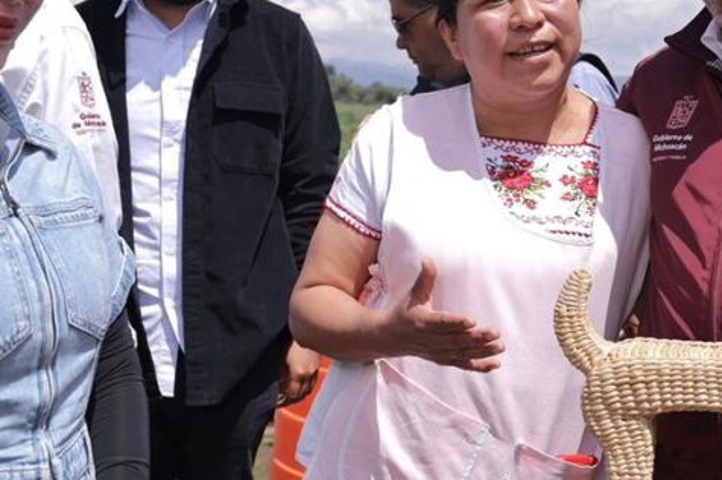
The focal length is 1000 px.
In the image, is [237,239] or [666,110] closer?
[666,110]

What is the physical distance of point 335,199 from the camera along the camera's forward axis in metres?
2.21

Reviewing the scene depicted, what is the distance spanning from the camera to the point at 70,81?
2.70 m

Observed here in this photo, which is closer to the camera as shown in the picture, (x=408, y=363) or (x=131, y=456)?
(x=131, y=456)

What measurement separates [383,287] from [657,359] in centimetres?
64

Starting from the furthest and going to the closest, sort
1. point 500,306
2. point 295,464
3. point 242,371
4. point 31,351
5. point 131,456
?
point 295,464, point 242,371, point 500,306, point 131,456, point 31,351

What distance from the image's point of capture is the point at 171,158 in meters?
3.04

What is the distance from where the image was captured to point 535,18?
204 centimetres

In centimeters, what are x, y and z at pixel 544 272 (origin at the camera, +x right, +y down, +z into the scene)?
(37, 7, 202)

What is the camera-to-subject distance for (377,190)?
7.02ft

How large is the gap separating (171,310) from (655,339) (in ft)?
5.28

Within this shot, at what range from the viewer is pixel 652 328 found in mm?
2052

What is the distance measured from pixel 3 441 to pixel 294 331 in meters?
0.84

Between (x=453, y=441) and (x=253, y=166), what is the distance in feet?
4.32

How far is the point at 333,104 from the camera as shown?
11.8 ft

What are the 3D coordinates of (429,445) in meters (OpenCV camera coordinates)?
(0.14, 0.43, 2.09)

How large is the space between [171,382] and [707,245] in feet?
5.56

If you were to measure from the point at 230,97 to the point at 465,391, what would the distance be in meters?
1.39

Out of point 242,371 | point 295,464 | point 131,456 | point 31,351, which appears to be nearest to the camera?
point 31,351

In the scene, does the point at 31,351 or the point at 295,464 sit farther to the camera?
the point at 295,464

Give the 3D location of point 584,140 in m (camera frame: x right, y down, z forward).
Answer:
(0.49, -0.22, 2.17)

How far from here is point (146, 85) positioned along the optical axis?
308 centimetres

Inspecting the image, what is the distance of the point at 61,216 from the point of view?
1585 mm
